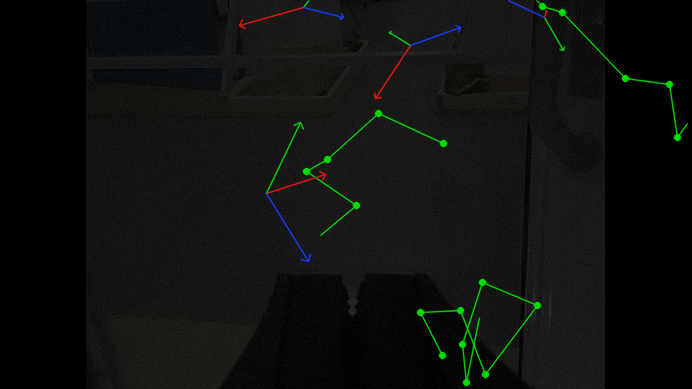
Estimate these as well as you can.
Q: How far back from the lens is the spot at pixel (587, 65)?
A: 19.4 in
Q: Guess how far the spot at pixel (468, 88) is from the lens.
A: 21.4 in
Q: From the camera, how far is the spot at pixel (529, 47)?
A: 20.2 in
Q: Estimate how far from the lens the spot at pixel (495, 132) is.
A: 22.0 in
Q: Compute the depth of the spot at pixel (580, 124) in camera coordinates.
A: 20.3 in
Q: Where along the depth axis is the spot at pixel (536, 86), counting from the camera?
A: 19.0 in
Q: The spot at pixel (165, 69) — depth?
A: 24.1 in
